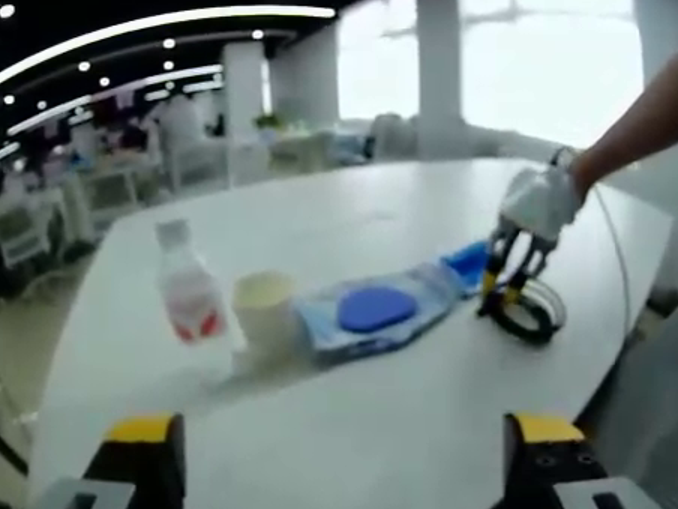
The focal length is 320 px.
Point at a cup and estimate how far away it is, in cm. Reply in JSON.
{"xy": [264, 314], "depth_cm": 30.1}
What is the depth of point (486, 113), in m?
2.379
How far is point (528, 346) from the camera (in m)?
0.338
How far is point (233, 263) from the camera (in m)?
0.558
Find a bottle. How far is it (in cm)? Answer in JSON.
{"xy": [192, 296], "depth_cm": 26.1}
